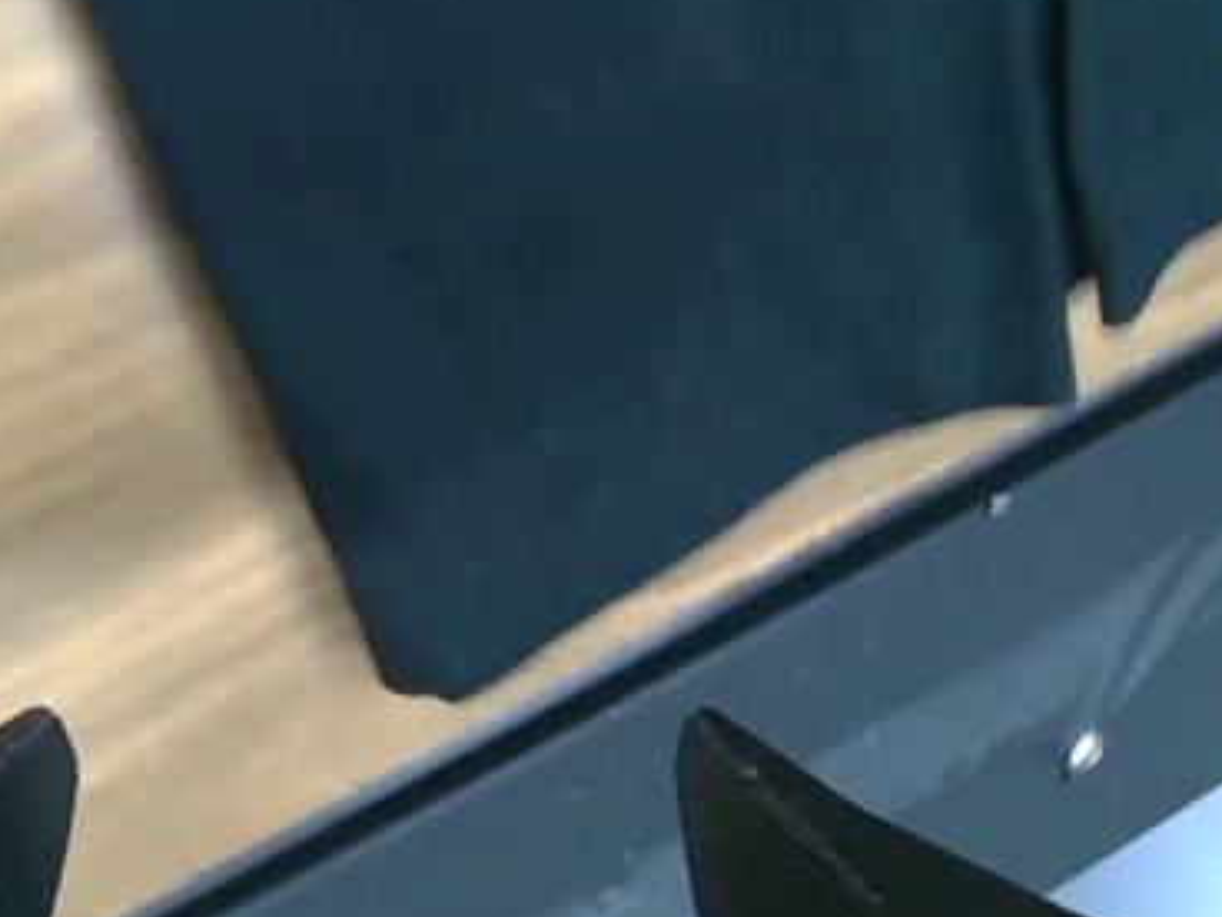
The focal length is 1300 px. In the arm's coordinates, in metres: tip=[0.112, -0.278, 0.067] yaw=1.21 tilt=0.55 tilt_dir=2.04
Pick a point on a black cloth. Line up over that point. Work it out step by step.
Black cloth: pixel (635, 137)
Going straight down, the gripper lands at: (233, 541)
Offset right in the picture ≈ 0.064 m
Offset up in the picture ≈ 0.055 m
Picture right, in the arm's axes = (cos(yaw), sin(yaw)) = (cos(1.21), sin(1.21)) = (0.353, 0.936)
Picture up, in the arm's axes = (-sin(yaw), cos(yaw)) = (-0.936, 0.353)
Move = offset right * picture right + offset up * picture up = 0.064 * (0.353, 0.936) + 0.055 * (-0.936, 0.353) = (-0.029, 0.079) m
New position = tip + move = (0.112, -0.278) + (-0.029, 0.079) = (0.083, -0.199) m
Length of the move = sqrt((-0.029)^2 + 0.079^2) = 0.084 m
Lined up before the move (within 0.02 m)? 0.084 >= 0.02, so no
